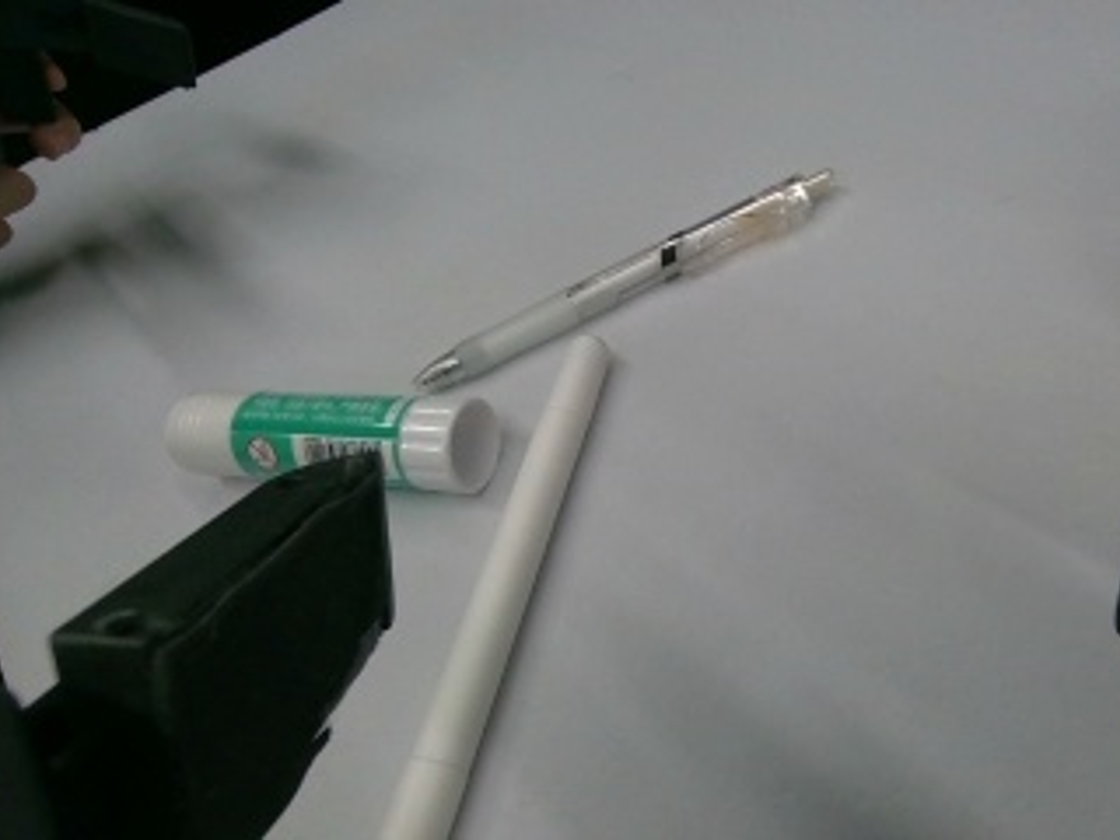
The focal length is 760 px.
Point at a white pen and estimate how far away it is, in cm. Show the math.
Location: (764, 215)
Endpoints: (416, 387), (831, 183)
Span in pixels = sqrt((831 - 416)^2 + (387 - 183)^2) = 462 px
True span: about 14.6 cm
Distance from the camera = focal length * true span / span in pixels = 760 * 14.6 / 462 = 24.0 cm
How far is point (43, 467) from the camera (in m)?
0.260
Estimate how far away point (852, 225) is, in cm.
23.5
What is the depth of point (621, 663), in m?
0.162
